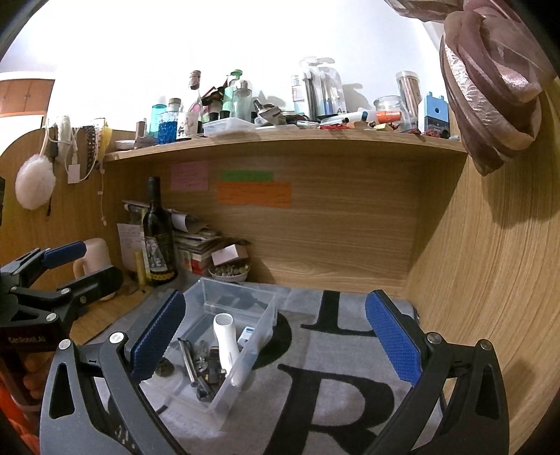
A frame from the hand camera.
Q1. Please give distance of the spot at (386, 366) from the spot at (104, 157).
A) 135.1 centimeters
B) 41.1 centimeters
C) 244.9 centimeters
D) 74.5 centimeters
A1. D

Q2. So how far is the spot at (281, 185) from the spot at (307, 178)?
A) 6.6 centimeters
B) 14.4 centimeters
C) 3.0 centimeters
A2. A

Q3. Estimate, in the real 3D scene, the distance from the spot at (421, 143) to the spot at (433, 230).
A) 19.7 centimeters
B) 36.7 centimeters
A3. A

Q4. The spot at (307, 178) vs the spot at (386, 366), which is nearer the lens?
A) the spot at (386, 366)
B) the spot at (307, 178)
A4. A

Q5. i need the depth for the spot at (104, 157)
A) 73.0 centimeters
B) 39.8 centimeters
A5. B

Q6. Is the spot at (256, 155) nearer the camera than the spot at (421, 143) is?
A) No
B) Yes
A6. A

Q7. Find the distance between the spot at (433, 230) and the camera.
A) 33.6 centimeters
B) 11.3 centimeters
C) 19.5 centimeters
A7. A

Q8. Estimate depth: the spot at (281, 185).
A) 51.5 centimeters
B) 104.6 centimeters
A8. A

